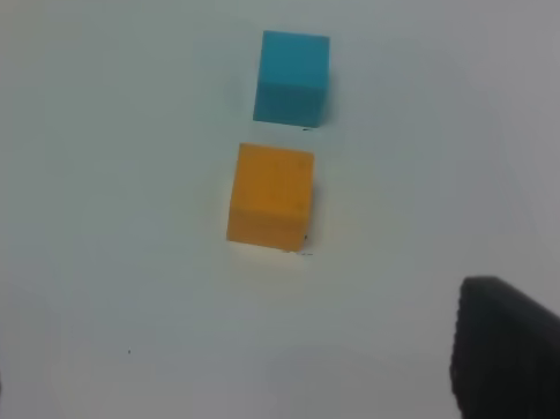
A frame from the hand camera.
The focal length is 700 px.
In an image editor, if I drag the gripper horizontally until it overlaps the orange cube at column 274, row 182, which direction, right or left, do I drag?
Answer: right
With the picture turned half a revolution, where would the orange cube at column 274, row 182 lie relative to the gripper, right or left?
Answer: left
If this picture were rotated 90 degrees clockwise, which of the blue block at column 293, row 61 or the orange cube at column 274, row 182 would be further left?
Answer: the orange cube
